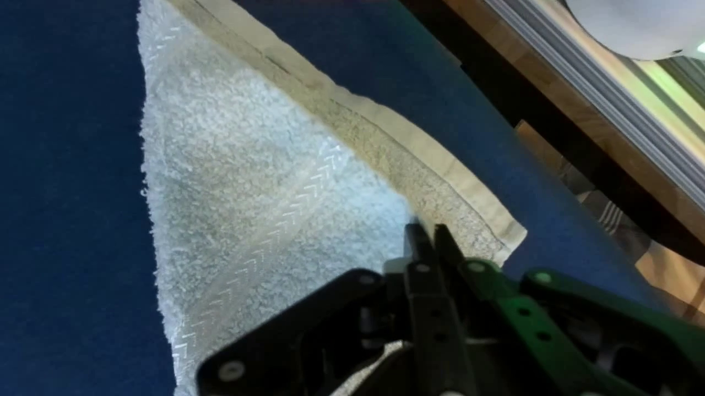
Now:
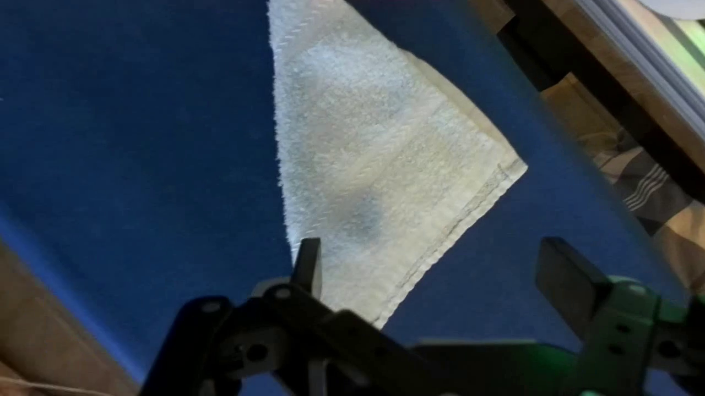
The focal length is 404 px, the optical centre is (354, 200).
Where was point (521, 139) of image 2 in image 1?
[512, 197]
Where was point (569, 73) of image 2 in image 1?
[522, 121]
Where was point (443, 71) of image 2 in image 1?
[411, 119]
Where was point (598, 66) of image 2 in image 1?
[556, 112]
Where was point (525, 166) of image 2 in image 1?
[524, 231]
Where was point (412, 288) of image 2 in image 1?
out of view
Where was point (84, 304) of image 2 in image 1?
out of view
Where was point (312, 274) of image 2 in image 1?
on the gripper
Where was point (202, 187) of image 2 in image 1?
[75, 300]
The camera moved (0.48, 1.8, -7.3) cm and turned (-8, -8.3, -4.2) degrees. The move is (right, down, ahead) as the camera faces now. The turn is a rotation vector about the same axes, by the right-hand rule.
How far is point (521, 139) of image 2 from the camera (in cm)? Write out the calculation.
Match in image 1: (512, 197)
Lens distortion: small
Without the rotation = (512, 197) rotated by (8, 8.3, 4.2) degrees = (588, 153)
Shift in x = 588 - 521 = 67 px
Pixels from centre = 588 - 354 = 234 px
Depth = (focal length * move right - pixels from centre * move ahead) / shift = (404 * 0.48 - 234 * (-7.3)) / 67 = (193.92 - (-1708.2)) / 67 = 1902.12 / 67 = 28.4 cm
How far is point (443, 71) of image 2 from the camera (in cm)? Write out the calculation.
Match in image 1: (411, 119)
Lens distortion: small
Without the rotation = (411, 119) rotated by (8, 8.3, 4.2) degrees = (484, 61)
Shift in x = 484 - 443 = 41 px
Pixels from centre = 484 - 354 = 130 px
Depth = (focal length * move right - pixels from centre * move ahead) / shift = (404 * 0.48 - 130 * (-7.3)) / 41 = (193.92 - (-949)) / 41 = 1142.92 / 41 = 27.9 cm
